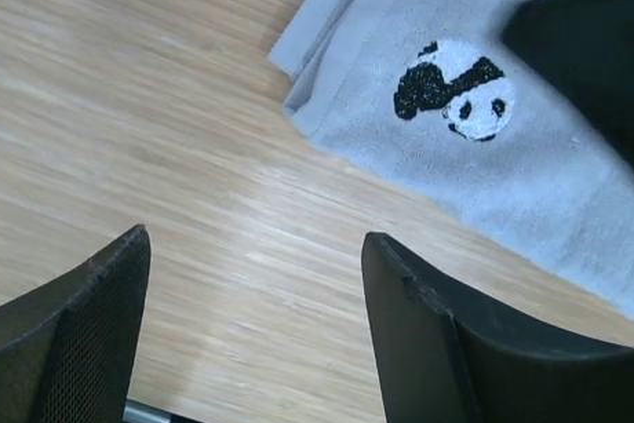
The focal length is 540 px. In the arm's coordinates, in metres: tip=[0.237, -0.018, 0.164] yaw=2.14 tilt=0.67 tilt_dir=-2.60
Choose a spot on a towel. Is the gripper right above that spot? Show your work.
Towel: pixel (407, 90)
Spot straight below the gripper: (257, 151)
Gap right in the picture ≈ 0.076 m
Gap up in the picture ≈ 0.035 m
Picture right, in the arm's axes = (cos(yaw), sin(yaw)) = (cos(2.14), sin(2.14)) = (-0.539, 0.842)
Picture up, in the arm's axes = (-sin(yaw), cos(yaw)) = (-0.842, -0.539)
Move = gap right × picture right + gap up × picture up = 0.076 × (-0.539, 0.842) + 0.035 × (-0.842, -0.539) = (-0.070, 0.045) m
Target = tip + move = (0.237, -0.018) + (-0.070, 0.045) = (0.167, 0.027) m
Length of the move = √((-0.070)² + 0.045²) = 0.083 m
Lined up (within 0.02 m)? 0.083 ≥ 0.02, so no
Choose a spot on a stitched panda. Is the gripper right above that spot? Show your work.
Stitched panda: pixel (454, 80)
Spot straight below the gripper: (257, 151)
Gap right in the picture ≈ 0.100 m
Gap up in the picture ≈ 0.039 m
Picture right, in the arm's axes = (cos(yaw), sin(yaw)) = (cos(2.14), sin(2.14)) = (-0.539, 0.842)
Picture up, in the arm's axes = (-sin(yaw), cos(yaw)) = (-0.842, -0.539)
Move = gap right × picture right + gap up × picture up = 0.100 × (-0.539, 0.842) + 0.039 × (-0.842, -0.539) = (-0.087, 0.063) m
Target = tip + move = (0.237, -0.018) + (-0.087, 0.063) = (0.150, 0.045) m
Length of the move = √((-0.087)² + 0.063²) = 0.107 m
Lined up (within 0.02 m)? 0.107 ≥ 0.02, so no
